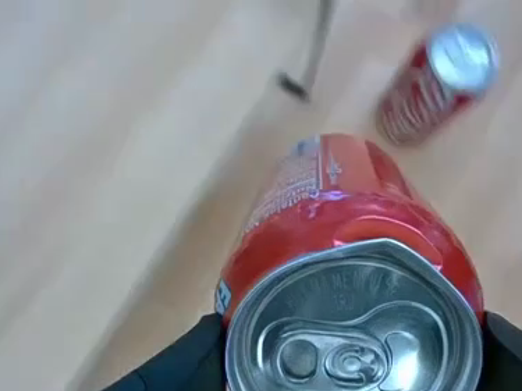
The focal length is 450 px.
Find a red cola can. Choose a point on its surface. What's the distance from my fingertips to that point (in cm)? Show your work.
Where the fingertips would meet: at (332, 334), depth: about 11.0 cm
Red cola can: at (446, 77), depth: about 32.9 cm
Forward = object depth - fingertip depth = 32.9 - 11.0 = 21.9 cm
Right of the fingertips: about 10.4 cm
Down from the fingertips: about -15.0 cm
Straight-line distance = sqrt(forward^2 + right^2 + down^2) = sqrt(21.9^2 + 10.4^2 + (-15.0)^2) = 28.5 cm
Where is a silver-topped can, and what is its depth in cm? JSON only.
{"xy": [352, 352], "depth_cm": 9.5}
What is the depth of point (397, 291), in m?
0.092
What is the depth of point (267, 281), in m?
0.091
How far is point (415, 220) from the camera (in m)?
0.095
